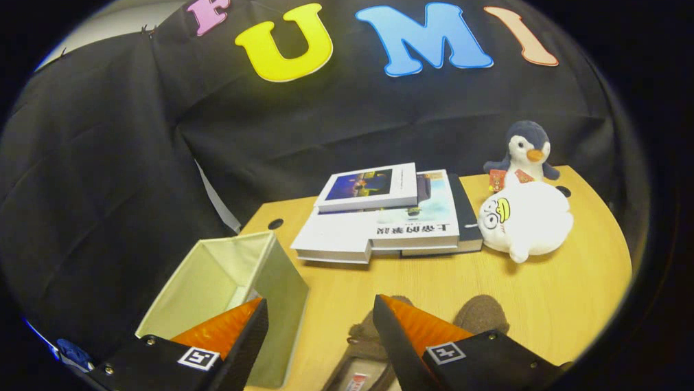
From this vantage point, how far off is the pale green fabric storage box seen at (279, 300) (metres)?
About 0.281 metres

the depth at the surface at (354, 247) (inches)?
About 14.9 inches

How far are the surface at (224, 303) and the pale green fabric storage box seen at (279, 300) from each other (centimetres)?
About 18.7 centimetres

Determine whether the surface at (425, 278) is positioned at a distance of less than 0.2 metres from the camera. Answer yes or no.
No

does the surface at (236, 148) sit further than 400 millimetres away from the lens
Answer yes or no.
Yes

